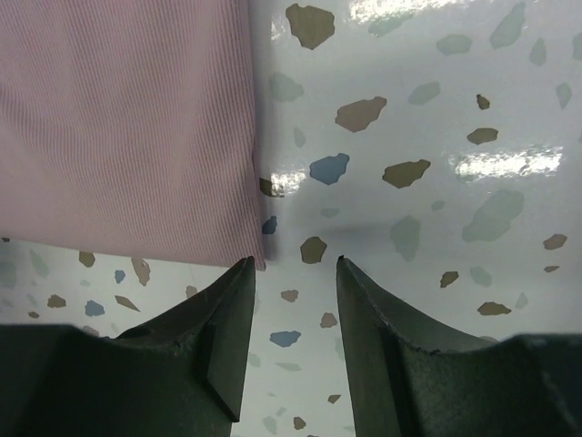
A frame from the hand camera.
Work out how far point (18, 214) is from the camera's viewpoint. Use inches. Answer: about 8.1in
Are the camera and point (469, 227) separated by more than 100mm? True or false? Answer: true
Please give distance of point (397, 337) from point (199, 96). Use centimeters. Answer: about 13.5cm
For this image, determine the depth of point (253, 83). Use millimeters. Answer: about 150mm
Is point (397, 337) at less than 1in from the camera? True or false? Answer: false
